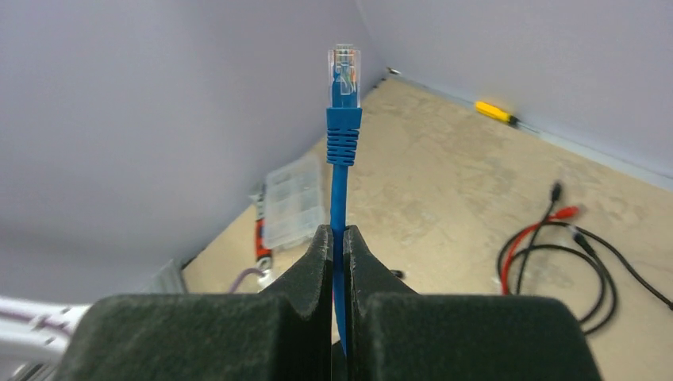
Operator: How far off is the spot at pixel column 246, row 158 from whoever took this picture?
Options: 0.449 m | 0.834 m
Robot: 0.834 m
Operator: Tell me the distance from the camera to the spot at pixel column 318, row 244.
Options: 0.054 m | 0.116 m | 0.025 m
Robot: 0.116 m
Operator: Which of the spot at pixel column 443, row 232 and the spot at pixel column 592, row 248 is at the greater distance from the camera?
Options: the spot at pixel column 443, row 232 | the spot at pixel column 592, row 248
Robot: the spot at pixel column 443, row 232
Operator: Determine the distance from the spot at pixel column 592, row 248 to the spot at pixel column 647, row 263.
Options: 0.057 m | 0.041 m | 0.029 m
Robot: 0.057 m
